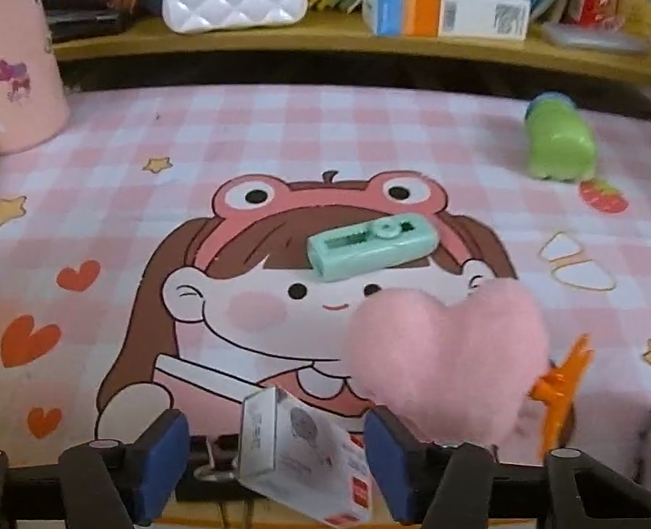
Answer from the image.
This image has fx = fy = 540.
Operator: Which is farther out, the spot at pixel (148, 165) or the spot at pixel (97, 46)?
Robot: The spot at pixel (97, 46).
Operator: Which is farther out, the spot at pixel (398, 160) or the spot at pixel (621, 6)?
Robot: The spot at pixel (621, 6).
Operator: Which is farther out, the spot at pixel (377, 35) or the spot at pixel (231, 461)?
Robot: The spot at pixel (377, 35).
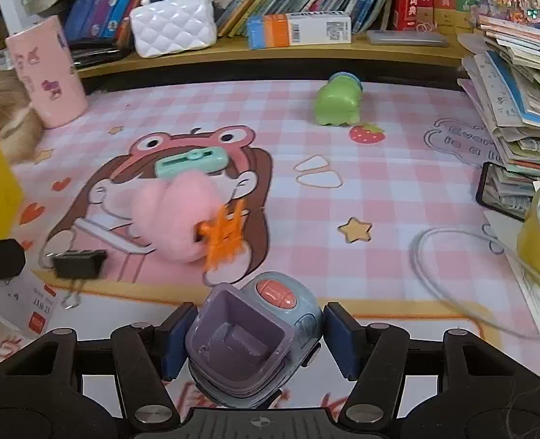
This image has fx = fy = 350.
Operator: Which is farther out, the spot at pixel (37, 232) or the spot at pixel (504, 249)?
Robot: The spot at pixel (37, 232).
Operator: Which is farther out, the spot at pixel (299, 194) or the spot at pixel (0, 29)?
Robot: The spot at pixel (0, 29).
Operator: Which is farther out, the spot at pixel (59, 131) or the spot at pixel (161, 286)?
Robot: The spot at pixel (59, 131).
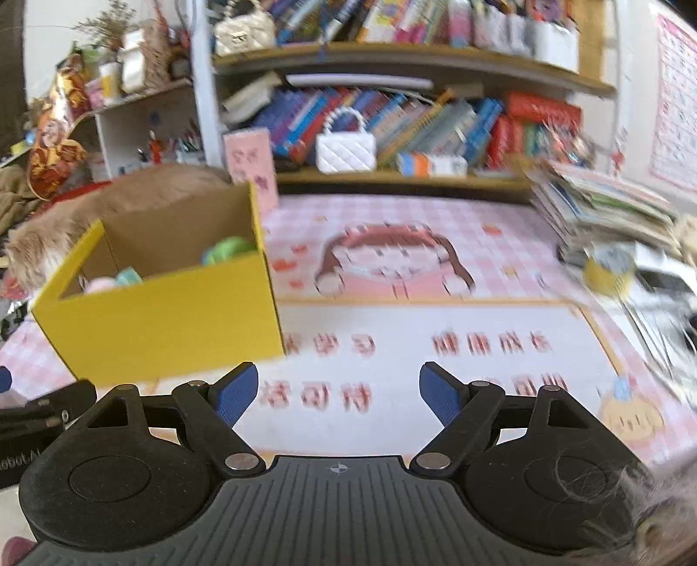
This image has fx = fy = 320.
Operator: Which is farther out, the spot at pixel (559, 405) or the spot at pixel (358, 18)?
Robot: The spot at pixel (358, 18).
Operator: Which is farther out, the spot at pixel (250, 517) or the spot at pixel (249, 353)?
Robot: The spot at pixel (249, 353).
